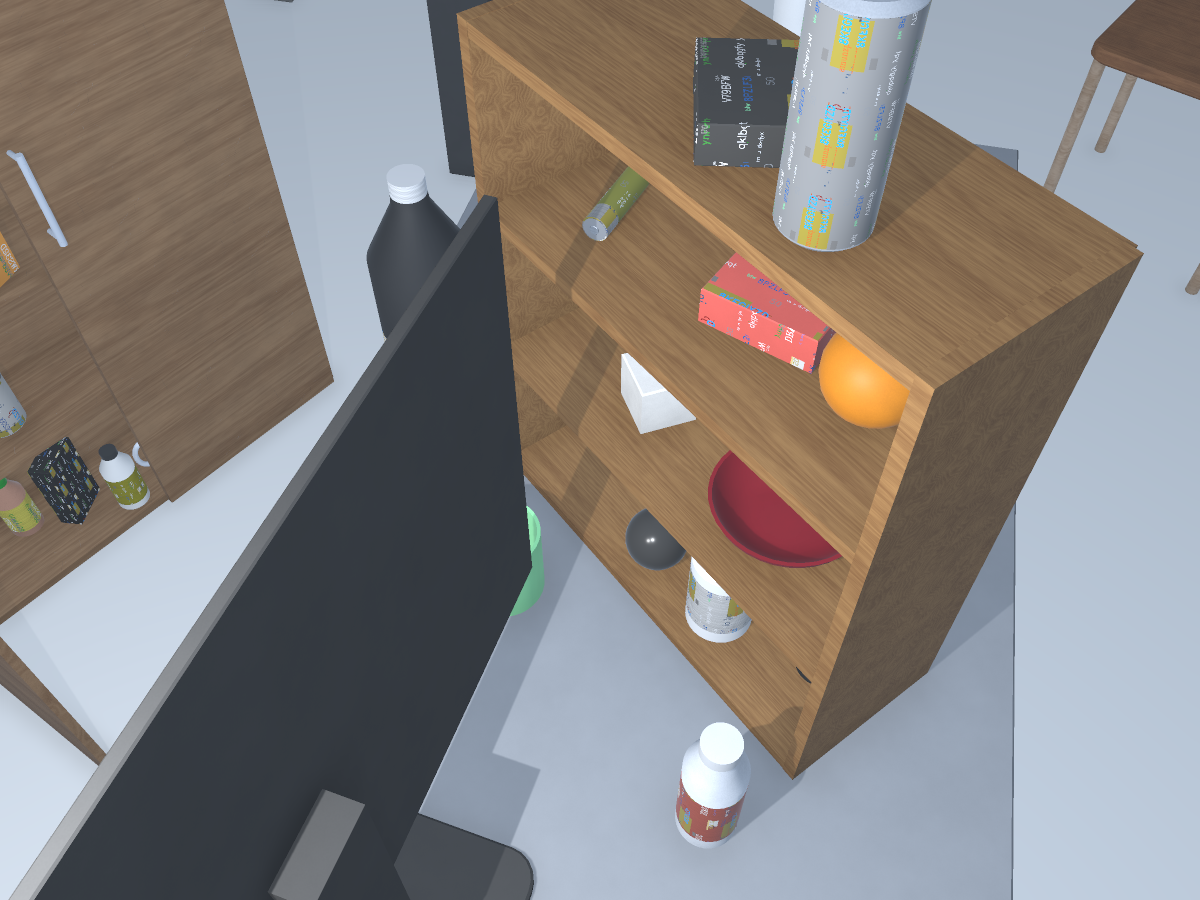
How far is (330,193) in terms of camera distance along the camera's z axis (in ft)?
8.668

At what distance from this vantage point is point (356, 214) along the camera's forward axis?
2590mm

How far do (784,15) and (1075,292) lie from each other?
367mm

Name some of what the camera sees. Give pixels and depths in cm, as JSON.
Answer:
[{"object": "battery", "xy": [614, 205], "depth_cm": 77.3}, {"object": "box", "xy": [741, 100], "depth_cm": 58.1}]

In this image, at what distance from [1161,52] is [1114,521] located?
0.995m

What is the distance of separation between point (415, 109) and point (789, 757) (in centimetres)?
243.8

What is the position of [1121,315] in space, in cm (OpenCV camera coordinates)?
(116.4, -30.0, 236.5)

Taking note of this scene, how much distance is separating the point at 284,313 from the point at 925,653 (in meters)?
1.516

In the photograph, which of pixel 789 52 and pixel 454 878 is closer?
pixel 789 52

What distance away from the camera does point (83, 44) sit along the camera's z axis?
4.760 ft

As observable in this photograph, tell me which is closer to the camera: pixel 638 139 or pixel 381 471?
pixel 381 471

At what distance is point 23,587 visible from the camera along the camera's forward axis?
1.907 m

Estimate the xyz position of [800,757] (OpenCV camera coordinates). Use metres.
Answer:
(0.153, 0.235, 0.809)

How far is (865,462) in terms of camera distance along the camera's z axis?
64.8cm

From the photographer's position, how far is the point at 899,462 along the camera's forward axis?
53.1cm

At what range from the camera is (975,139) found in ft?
9.121

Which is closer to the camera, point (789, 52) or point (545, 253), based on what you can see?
point (789, 52)

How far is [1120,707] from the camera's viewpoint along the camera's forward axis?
177.5 centimetres
